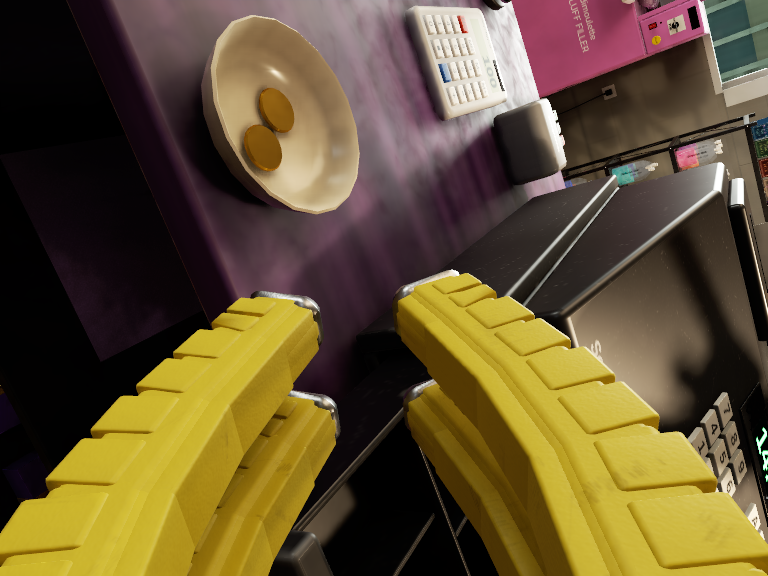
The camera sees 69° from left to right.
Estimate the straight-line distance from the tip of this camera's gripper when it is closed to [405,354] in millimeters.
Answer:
204

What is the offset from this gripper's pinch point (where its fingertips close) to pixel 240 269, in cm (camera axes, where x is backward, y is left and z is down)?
(-15.1, 7.1, -3.0)

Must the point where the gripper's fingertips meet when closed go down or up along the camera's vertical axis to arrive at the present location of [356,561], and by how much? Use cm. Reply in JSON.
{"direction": "down", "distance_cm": 11.6}

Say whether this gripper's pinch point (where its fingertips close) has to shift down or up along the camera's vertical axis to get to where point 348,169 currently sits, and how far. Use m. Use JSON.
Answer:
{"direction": "up", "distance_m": 0.095}

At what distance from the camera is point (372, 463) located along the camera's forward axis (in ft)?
1.003

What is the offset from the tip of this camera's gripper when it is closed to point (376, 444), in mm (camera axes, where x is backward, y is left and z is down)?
(-106, -2, 50)

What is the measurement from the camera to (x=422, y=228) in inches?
17.89

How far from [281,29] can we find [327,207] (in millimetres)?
104

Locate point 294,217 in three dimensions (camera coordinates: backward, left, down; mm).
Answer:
(-336, 54, -42)

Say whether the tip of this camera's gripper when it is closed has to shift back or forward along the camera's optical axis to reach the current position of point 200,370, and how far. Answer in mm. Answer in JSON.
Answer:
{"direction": "back", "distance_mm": 36}

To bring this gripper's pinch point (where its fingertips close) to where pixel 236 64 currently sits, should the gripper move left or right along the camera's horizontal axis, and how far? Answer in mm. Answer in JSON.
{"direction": "left", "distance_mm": 78}

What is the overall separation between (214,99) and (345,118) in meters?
0.107

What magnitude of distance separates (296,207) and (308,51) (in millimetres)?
106

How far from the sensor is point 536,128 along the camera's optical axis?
23.19 inches

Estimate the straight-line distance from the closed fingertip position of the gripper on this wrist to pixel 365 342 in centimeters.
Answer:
20.6

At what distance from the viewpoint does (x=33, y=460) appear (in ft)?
2.874

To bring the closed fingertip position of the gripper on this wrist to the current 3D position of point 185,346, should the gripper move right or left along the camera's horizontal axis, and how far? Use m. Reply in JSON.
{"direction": "left", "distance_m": 0.037}

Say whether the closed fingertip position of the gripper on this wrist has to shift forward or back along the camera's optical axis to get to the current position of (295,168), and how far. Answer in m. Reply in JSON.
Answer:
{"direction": "forward", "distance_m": 0.195}

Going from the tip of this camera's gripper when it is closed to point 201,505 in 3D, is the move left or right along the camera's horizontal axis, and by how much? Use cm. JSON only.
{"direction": "left", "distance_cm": 2.5}

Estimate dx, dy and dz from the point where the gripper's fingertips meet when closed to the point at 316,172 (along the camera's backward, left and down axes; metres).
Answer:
(-0.206, 0.037, -0.093)
